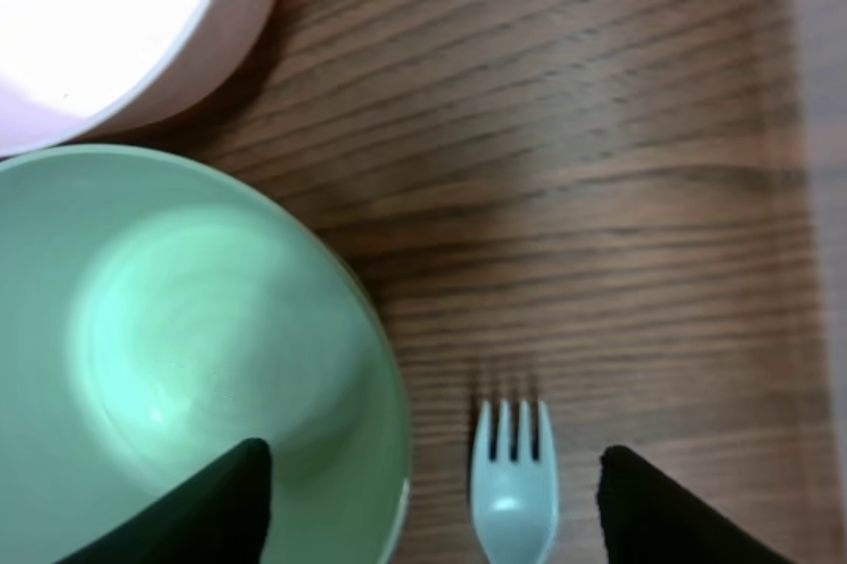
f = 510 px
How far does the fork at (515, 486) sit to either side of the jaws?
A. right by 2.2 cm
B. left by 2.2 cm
A

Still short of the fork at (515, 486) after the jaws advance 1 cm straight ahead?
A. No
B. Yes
B

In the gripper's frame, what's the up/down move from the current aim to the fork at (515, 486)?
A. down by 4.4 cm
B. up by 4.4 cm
A

